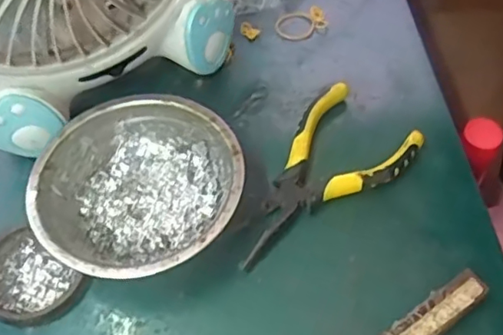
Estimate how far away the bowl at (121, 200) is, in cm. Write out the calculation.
Edge pixels: (26, 187), (243, 187)
Actual size parallel to the image plane: about 14.1 cm
Apparent size = 243 - 26 = 217 px
Focal length: about 560 px
Distance = focal length * actual size / apparent size = 560 * 14.1 / 217 = 36.4 cm
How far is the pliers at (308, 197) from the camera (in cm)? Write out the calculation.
Edge pixels: (347, 98), (240, 267)
Actual size parallel to the image plane: about 13.7 cm
Apparent size = sqrt((347 - 240)^2 + (267 - 98)^2) = 200 px
Distance = focal length * actual size / apparent size = 560 * 13.7 / 200 = 38.4 cm
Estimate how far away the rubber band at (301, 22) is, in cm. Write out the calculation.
Edge pixels: (275, 31), (325, 18)
Actual size parallel to the image plane: about 4.4 cm
Apparent size = sqrt((325 - 275)^2 + (31 - 18)^2) = 52 px
Distance = focal length * actual size / apparent size = 560 * 4.4 / 52 = 47.4 cm
